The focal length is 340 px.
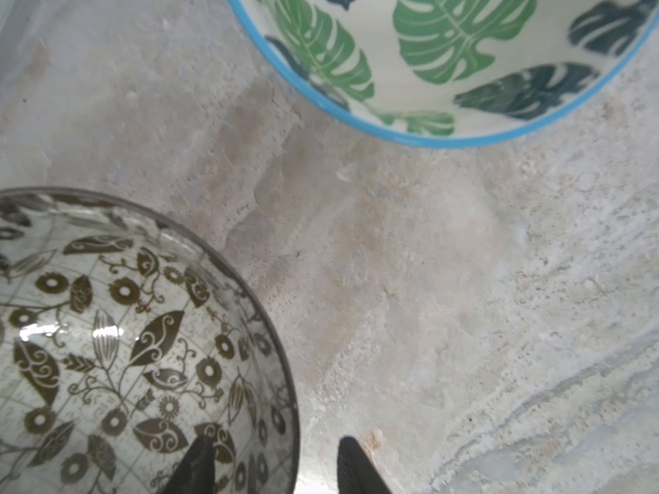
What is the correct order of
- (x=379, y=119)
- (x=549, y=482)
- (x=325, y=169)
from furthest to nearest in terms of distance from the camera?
(x=549, y=482), (x=325, y=169), (x=379, y=119)

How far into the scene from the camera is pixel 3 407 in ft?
0.323

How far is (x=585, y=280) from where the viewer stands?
166mm

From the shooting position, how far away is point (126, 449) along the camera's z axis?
0.116 m

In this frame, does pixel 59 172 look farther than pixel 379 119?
Yes

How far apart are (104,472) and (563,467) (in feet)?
0.653

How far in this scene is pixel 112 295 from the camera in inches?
4.41

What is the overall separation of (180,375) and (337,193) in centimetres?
9.2

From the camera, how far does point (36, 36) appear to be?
0.113 m

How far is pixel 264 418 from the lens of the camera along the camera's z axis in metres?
0.095

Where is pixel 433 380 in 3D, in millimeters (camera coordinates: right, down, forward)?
(44, 55, 154)

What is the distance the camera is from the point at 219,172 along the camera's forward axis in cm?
13.0

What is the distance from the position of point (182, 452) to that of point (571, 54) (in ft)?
0.560

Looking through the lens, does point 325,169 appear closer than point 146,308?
No

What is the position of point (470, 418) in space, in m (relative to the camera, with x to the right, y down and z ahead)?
(0.061, 0.072, 0.159)

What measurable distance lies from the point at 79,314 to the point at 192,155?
70mm

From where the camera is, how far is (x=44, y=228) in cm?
7.9

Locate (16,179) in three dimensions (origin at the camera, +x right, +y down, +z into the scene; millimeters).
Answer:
(-121, -25, 114)

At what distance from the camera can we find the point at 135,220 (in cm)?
7.5

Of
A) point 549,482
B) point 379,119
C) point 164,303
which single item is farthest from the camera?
point 549,482

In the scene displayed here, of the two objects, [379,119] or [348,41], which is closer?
[379,119]

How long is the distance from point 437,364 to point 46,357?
0.156 meters

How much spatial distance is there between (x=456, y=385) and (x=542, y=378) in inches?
1.56
